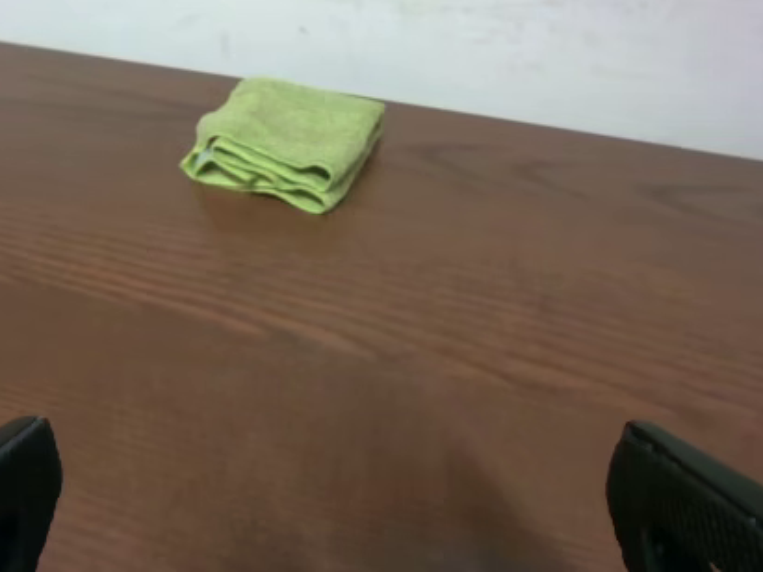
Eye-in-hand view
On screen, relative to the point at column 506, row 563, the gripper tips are higher.
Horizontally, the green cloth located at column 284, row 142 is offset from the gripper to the left.
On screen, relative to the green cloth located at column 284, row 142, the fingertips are lower.
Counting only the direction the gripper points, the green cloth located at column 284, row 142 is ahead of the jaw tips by 375 mm.
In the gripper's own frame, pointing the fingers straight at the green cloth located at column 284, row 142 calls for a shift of 35 mm to the left and 64 mm down.
